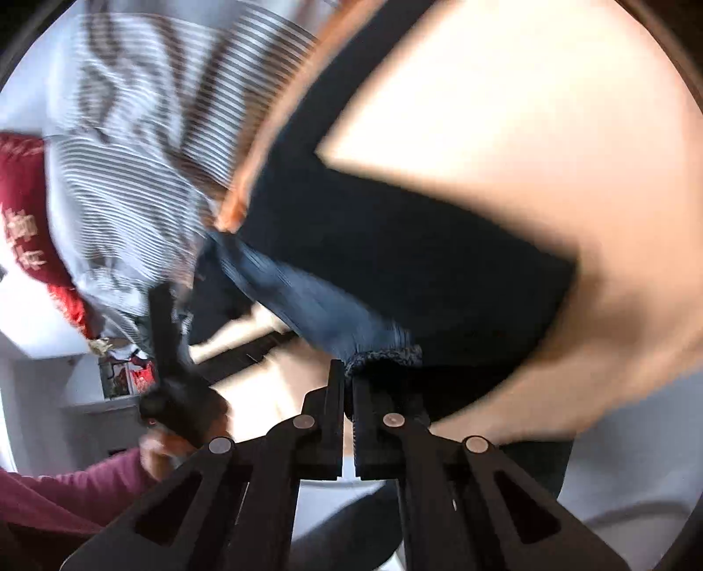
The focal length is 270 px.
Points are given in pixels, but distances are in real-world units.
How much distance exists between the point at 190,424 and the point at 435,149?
292 millimetres

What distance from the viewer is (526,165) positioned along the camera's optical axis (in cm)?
13.2

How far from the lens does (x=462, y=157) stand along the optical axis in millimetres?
166

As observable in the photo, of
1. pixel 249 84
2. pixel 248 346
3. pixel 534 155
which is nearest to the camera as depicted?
pixel 534 155

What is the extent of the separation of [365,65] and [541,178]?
9.25 inches

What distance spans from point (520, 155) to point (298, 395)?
1.169ft

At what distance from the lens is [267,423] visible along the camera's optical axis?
1.424 feet

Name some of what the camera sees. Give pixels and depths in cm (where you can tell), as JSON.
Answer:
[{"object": "waistband", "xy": [317, 303]}, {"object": "maroon sleeve", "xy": [66, 492]}, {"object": "black pants", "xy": [418, 264], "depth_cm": 19.3}]

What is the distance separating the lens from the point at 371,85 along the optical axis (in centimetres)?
22.3

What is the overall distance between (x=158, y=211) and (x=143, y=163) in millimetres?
134

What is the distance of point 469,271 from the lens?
0.169 metres

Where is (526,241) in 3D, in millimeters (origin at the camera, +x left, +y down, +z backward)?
(-113, -37, -144)

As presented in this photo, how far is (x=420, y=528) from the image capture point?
0.042 m

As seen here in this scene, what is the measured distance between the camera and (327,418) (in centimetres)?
8.5

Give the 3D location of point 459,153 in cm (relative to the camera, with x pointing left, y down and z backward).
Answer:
(-8.1, -10.6, -16.7)

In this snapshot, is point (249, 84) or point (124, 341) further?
point (124, 341)

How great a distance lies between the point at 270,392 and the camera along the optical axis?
0.410 meters

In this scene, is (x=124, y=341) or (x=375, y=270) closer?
(x=375, y=270)
